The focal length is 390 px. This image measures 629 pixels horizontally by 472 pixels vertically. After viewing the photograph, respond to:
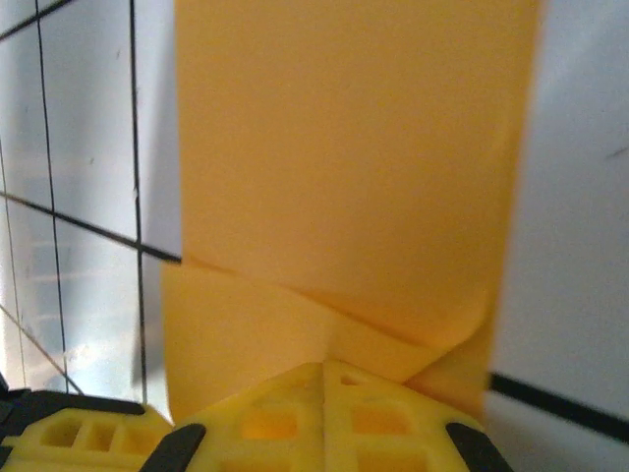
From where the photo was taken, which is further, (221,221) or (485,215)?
(221,221)

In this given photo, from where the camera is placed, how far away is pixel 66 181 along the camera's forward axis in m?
0.20

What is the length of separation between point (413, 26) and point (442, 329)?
58 mm

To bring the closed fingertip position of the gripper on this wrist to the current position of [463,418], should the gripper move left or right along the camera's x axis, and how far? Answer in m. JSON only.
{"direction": "right", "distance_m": 0.023}

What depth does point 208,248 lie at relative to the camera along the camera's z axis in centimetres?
12.1

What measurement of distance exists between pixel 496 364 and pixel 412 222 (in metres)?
0.03

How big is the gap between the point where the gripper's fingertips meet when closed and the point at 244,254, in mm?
41

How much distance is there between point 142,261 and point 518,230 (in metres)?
0.14

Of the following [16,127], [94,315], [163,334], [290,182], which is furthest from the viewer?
[16,127]

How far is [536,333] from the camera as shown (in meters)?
0.06

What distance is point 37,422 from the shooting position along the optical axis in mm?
125

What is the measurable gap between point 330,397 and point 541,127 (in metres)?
0.06

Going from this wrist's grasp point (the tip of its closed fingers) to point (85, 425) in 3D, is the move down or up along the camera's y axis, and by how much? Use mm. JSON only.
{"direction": "down", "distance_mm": 28}

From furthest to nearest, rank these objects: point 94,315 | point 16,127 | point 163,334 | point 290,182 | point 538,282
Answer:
point 16,127
point 94,315
point 163,334
point 290,182
point 538,282

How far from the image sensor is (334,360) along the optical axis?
9.2 centimetres

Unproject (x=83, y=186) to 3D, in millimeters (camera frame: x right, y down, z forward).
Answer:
(-109, -25, 182)

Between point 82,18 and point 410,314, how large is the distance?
0.590 ft

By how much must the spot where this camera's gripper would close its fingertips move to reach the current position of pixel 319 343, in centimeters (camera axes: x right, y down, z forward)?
(-0.1, -0.9, 0.1)

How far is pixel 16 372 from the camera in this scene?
0.32 m

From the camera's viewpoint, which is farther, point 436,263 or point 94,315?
point 94,315

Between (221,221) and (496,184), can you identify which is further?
(221,221)

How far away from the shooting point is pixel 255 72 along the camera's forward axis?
99 millimetres

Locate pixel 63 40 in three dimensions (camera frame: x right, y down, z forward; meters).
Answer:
(-0.116, -0.092, 0.177)

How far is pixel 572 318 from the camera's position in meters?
0.06

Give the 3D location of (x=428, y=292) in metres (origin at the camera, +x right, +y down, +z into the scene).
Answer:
(0.022, 0.010, 0.076)

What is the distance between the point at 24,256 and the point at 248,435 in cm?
27.1

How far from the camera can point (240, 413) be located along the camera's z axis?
6.8 cm
